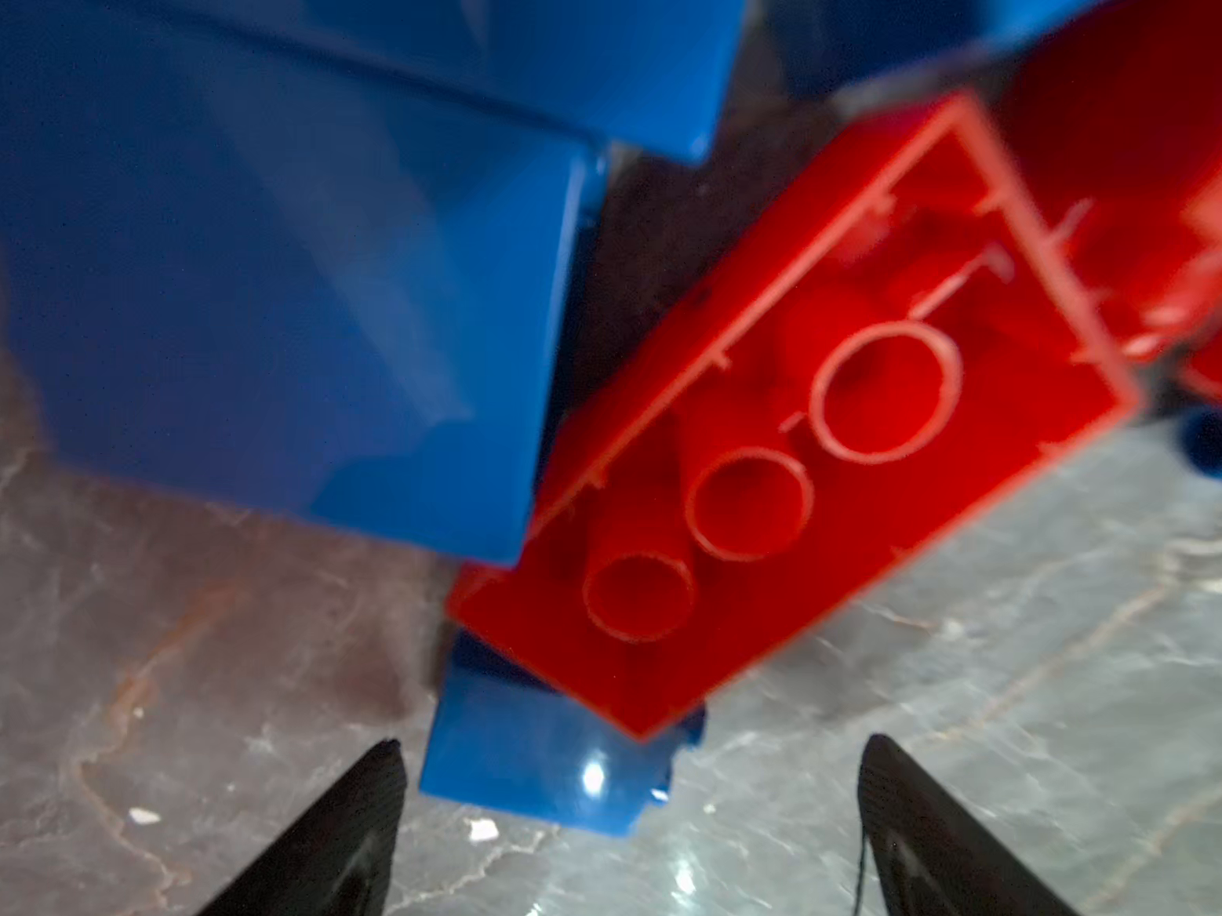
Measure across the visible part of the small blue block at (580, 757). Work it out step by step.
True size ≈ 4.0 cm
Edges: (436, 711), (669, 787)
Size in pixels = sqrt((669 - 436)^2 + (787 - 711)^2) = 245 px
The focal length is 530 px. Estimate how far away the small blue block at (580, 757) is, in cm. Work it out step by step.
Depth = focal length * true size / size in pixels = 530 * 4.0 / 245 = 8.7 cm
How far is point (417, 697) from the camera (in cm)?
10.2
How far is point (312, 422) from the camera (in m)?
0.040
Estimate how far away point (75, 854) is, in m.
0.132
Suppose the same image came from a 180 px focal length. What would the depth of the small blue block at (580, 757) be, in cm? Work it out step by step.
Depth = focal length * true size / size in pixels = 180 * 4.0 / 245 = 2.9 cm
